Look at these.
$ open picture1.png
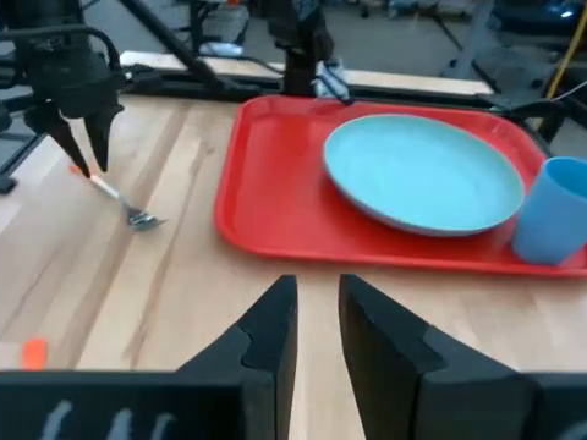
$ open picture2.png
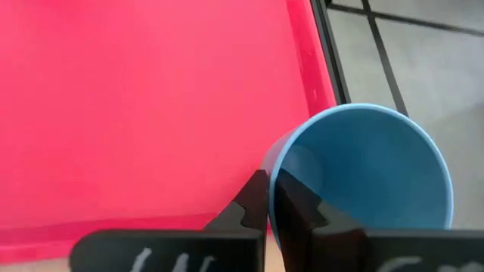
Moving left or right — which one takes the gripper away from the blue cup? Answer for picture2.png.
Left.
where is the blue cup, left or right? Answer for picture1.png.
Right.
